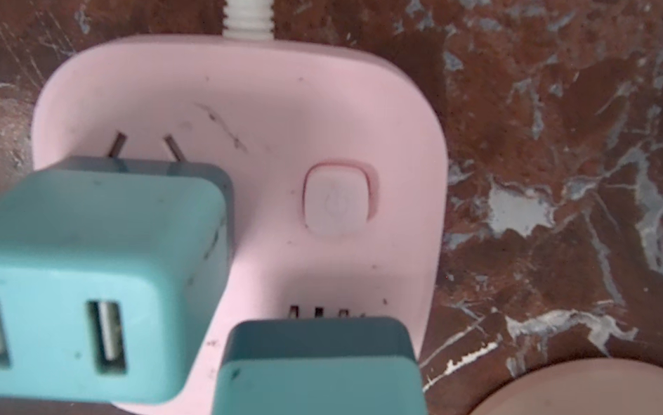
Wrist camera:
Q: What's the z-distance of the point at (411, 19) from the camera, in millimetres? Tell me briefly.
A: The camera sees the point at (411, 19) at a depth of 126 mm.
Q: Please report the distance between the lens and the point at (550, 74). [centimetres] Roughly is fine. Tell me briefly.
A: Along the camera's viewing axis, the point at (550, 74) is 13 cm out.
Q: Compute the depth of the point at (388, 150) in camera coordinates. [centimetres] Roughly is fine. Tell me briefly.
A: In this image, the depth of the point at (388, 150) is roughly 11 cm.
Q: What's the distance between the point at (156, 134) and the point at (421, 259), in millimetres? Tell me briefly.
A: The straight-line distance between the point at (156, 134) and the point at (421, 259) is 68 mm.
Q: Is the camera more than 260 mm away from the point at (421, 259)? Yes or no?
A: no
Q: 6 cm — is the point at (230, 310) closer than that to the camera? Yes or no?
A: no
